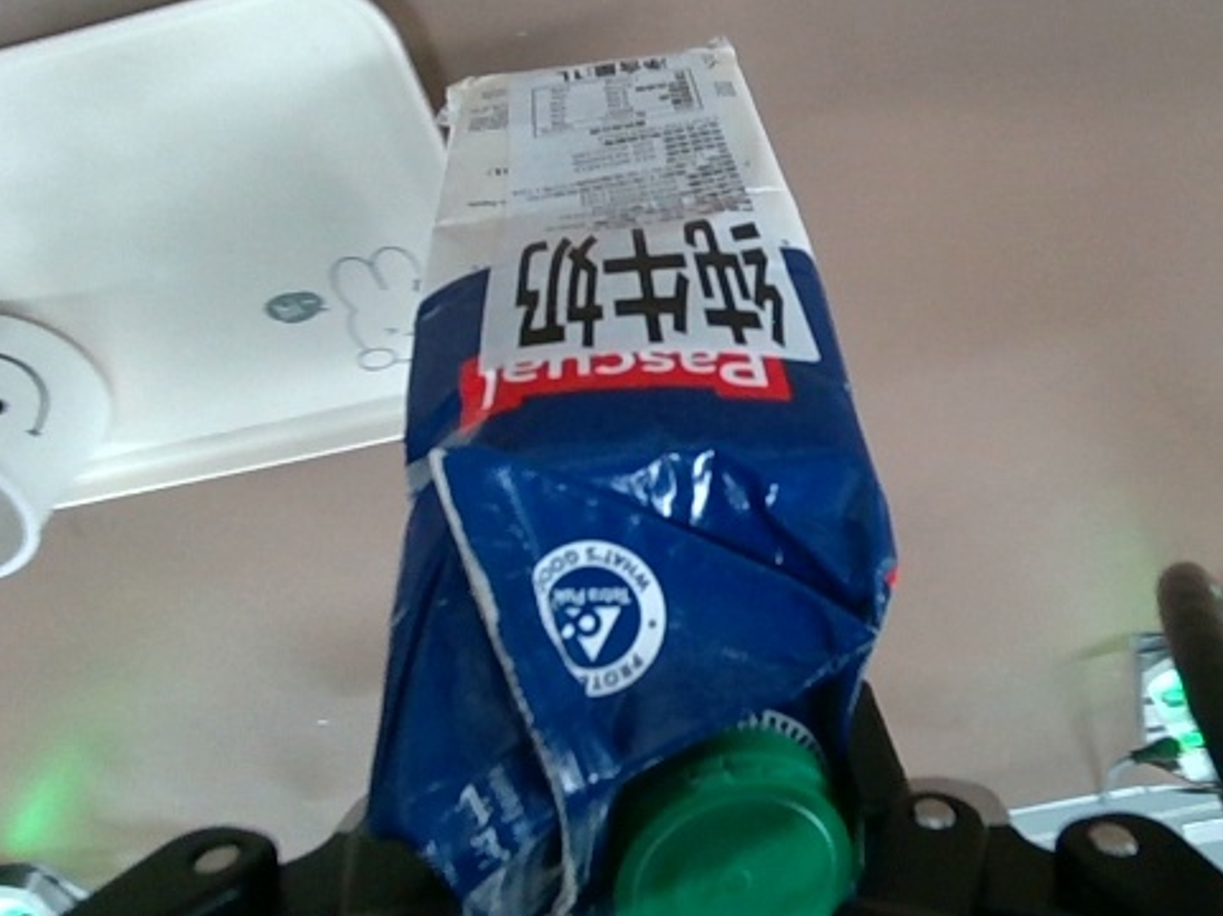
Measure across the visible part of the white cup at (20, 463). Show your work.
Actual size ≈ 11.2 cm
Edge pixels: (20, 319), (20, 568)
Size in the image = 568 − 319 = 249 px
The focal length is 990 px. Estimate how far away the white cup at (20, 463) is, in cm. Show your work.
Distance = focal length × actual size ÷ size in the image = 990 × 11.2 ÷ 249 = 44.5 cm
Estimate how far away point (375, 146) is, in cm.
40.6
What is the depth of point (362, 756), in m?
0.700
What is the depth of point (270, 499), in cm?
53.8
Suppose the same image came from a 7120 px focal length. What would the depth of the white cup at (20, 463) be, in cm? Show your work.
Distance = focal length × actual size ÷ size in the image = 7120 × 11.2 ÷ 249 = 320.3 cm
